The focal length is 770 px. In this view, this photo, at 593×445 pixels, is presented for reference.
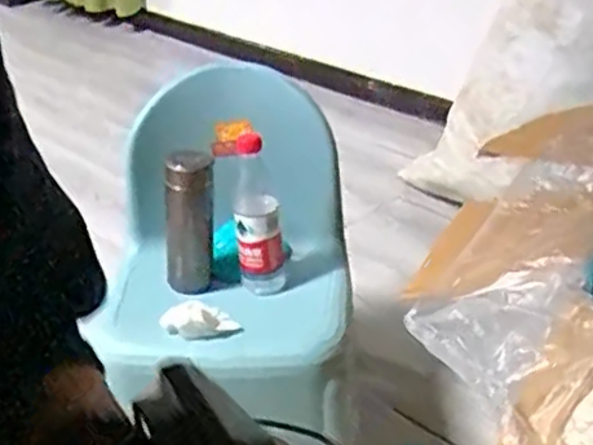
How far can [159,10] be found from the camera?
96.96 inches

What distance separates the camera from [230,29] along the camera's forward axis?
8.044 ft

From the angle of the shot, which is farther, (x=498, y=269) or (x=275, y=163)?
(x=275, y=163)

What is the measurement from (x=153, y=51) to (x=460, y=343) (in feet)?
6.151

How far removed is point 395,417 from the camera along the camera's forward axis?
1.216 meters

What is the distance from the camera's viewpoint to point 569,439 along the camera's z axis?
0.574m

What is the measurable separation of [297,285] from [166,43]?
150.3 centimetres

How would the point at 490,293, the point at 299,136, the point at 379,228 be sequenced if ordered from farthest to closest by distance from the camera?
the point at 379,228
the point at 299,136
the point at 490,293

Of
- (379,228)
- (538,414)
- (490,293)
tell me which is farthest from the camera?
(379,228)

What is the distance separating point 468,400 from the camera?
1.234 m

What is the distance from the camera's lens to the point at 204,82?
48.05 inches

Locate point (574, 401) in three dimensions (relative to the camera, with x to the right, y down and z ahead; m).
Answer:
(0.217, 0.140, 0.586)

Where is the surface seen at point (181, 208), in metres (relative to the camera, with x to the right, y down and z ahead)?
(-0.148, -0.017, 1.001)

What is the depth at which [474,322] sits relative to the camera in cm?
65.6

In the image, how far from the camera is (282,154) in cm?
111.6

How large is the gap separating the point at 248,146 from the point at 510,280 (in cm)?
42.7

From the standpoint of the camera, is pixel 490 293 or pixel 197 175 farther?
pixel 197 175

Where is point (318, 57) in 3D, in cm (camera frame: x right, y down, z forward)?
(6.5, -48.6, 226.8)

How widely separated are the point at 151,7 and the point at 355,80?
77.9 cm

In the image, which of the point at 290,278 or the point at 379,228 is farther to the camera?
the point at 379,228

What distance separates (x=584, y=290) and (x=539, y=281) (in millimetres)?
39

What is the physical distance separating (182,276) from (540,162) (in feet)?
1.546

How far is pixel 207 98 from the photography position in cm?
122.0
